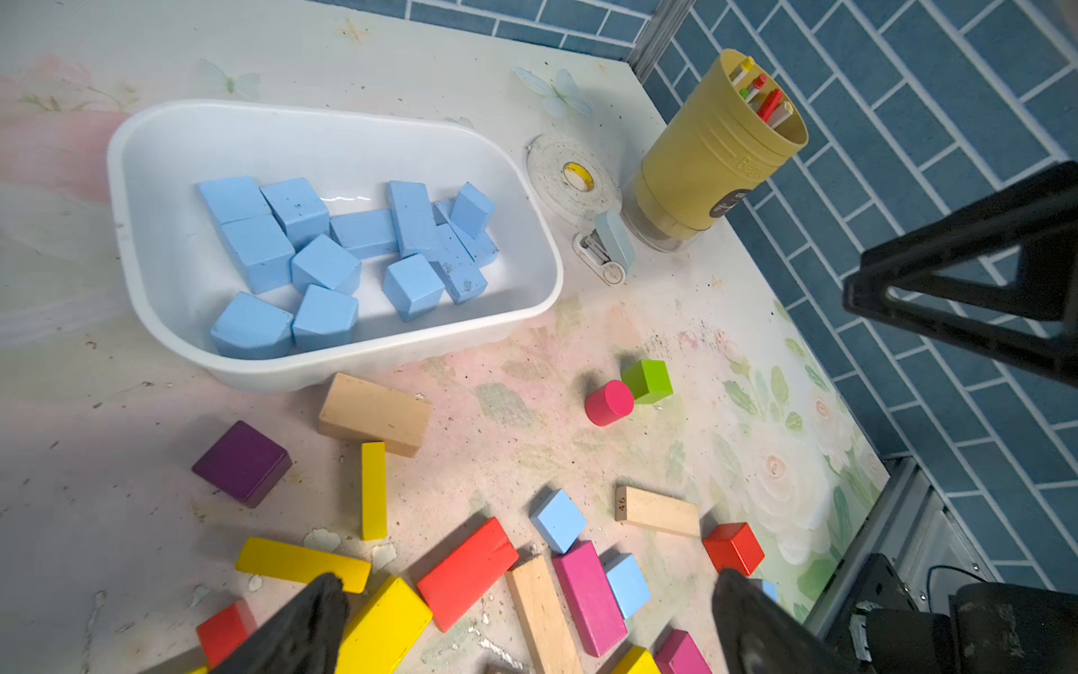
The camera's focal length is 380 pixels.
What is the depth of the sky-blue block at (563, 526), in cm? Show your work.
Actual size ≈ 3.4 cm
Endpoints: (543, 501), (575, 541)
Size in pixels = √((575 − 543)² + (541 − 501)²) = 51 px
Distance from the camera = focal length × actual size ÷ size in pixels = 380 × 3.4 ÷ 51 = 25.3 cm
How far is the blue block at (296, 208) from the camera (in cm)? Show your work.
Actual size ≈ 3.0 cm
Endpoints: (277, 219), (319, 197)
Size in pixels = √((319 − 277)² + (219 − 197)²) = 47 px
Distance from the camera = focal length × actual size ÷ size in pixels = 380 × 3.0 ÷ 47 = 24.3 cm
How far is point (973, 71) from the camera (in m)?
0.411
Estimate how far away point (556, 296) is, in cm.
27.1
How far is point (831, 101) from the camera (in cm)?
50.8
